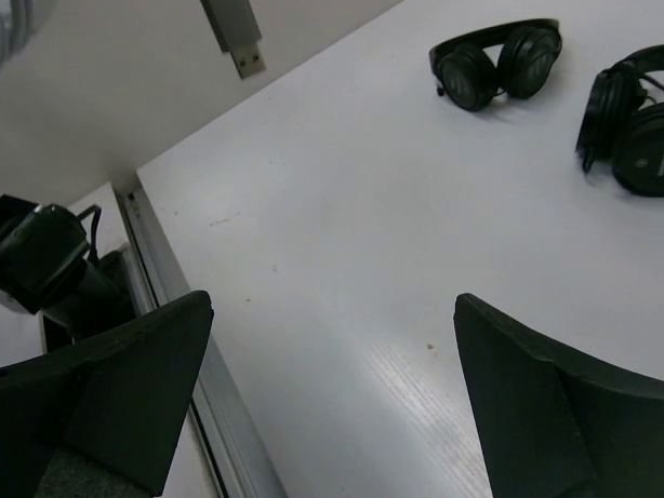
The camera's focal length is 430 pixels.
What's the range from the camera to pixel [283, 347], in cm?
36 centimeters
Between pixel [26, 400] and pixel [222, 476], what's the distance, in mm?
277 millimeters
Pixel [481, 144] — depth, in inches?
17 inches
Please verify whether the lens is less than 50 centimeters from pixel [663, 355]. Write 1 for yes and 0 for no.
1
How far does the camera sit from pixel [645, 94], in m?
0.31 meters
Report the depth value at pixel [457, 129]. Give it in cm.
47 centimeters
